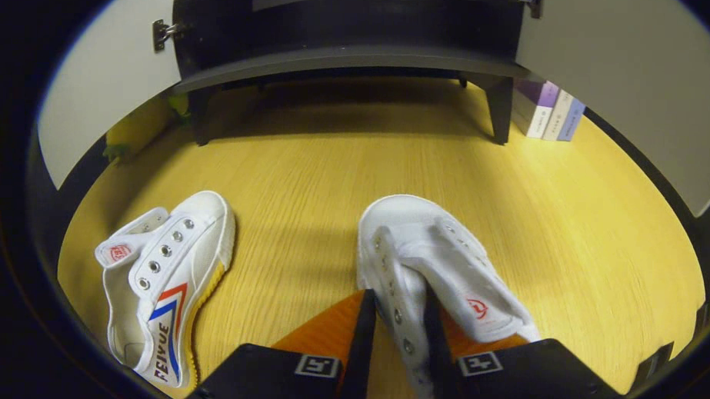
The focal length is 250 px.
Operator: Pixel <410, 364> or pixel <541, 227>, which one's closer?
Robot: pixel <410, 364>
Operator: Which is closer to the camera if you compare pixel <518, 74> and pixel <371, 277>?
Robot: pixel <371, 277>
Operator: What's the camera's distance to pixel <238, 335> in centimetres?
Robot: 14.9
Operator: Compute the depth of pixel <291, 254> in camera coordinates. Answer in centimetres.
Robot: 20.2
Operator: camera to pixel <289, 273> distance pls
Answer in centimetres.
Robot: 18.9
